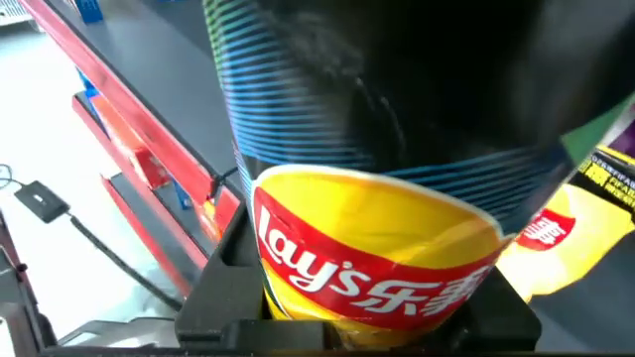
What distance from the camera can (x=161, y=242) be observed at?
101.0 centimetres

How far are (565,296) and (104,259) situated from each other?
124.2 centimetres

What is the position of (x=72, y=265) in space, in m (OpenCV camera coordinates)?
(-0.804, 0.291, 1.060)

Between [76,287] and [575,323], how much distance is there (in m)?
1.269

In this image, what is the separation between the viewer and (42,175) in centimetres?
121.4

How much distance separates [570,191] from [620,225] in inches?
1.37

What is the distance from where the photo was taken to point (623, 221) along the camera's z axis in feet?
0.684

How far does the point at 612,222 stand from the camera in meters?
0.209

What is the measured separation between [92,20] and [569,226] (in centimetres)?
68.6

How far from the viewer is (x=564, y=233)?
0.691 ft

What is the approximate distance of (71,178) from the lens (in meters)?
1.211

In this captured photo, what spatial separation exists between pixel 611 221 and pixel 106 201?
1.360m

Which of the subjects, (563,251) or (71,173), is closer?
(563,251)

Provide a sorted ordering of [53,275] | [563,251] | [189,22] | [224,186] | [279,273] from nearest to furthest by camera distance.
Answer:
[279,273], [563,251], [224,186], [189,22], [53,275]

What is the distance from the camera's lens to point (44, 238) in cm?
109.7

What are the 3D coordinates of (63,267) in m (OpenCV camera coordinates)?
(-0.829, 0.296, 1.054)

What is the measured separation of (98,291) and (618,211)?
1255 millimetres

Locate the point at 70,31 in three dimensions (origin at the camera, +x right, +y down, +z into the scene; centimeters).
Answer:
(-37.9, -22.6, 49.5)

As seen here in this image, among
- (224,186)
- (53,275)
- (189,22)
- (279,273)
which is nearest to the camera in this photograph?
(279,273)

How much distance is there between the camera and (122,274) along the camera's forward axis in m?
1.054

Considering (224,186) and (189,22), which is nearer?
(224,186)

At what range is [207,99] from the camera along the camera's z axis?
1.450ft
